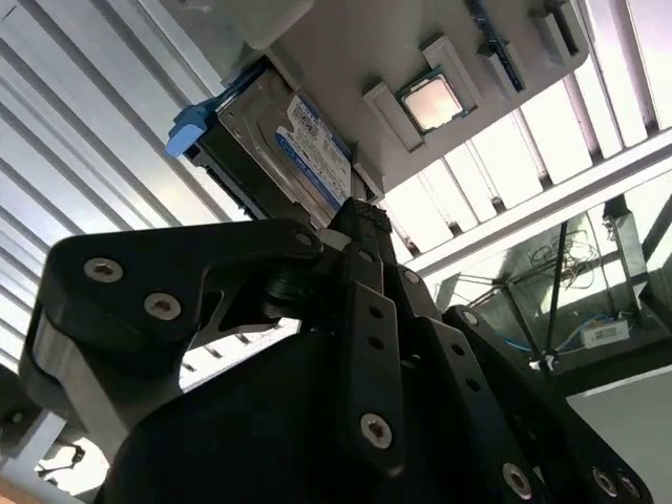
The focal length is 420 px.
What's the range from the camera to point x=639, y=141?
311 millimeters
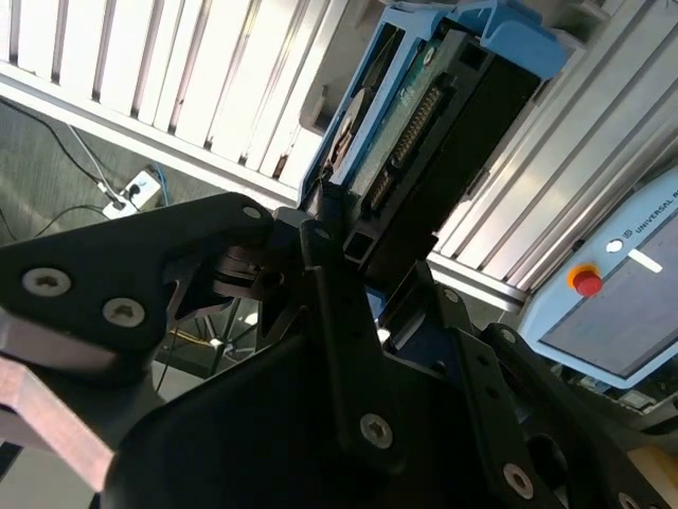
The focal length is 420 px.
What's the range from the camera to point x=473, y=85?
104 millimeters
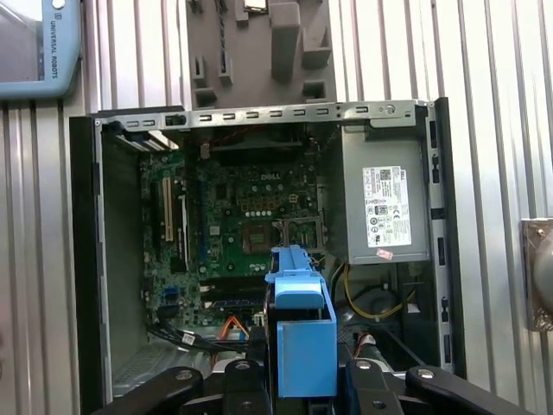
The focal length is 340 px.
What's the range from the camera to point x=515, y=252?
493 millimeters
